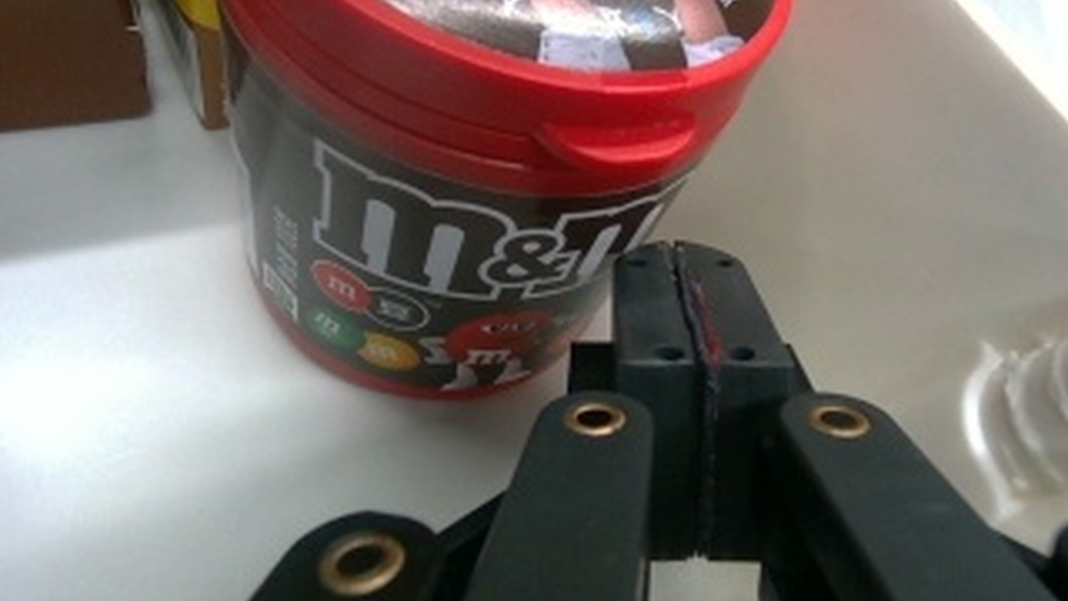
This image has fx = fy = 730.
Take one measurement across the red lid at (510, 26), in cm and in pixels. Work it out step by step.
Physical size ~ 5.5 cm
Edges: (248, 26), (782, 26)
Apparent size = 782 - 248 = 534 px
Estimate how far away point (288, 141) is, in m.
0.078
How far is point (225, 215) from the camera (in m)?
0.126
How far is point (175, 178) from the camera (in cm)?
12.6
